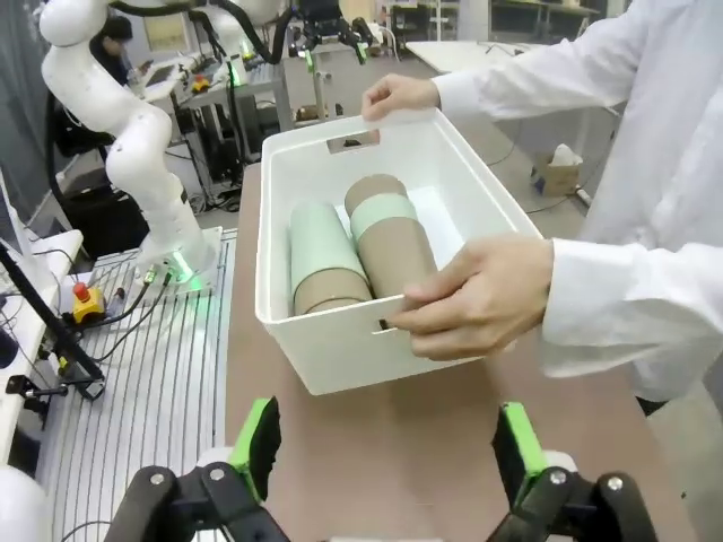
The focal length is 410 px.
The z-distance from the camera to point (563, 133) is 2.92 m.
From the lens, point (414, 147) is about 0.60 m away.
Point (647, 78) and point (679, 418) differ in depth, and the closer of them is point (647, 78).
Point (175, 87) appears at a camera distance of 2.13 m.
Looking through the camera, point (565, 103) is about 0.53 m away.
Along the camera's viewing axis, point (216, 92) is 2.07 m out.
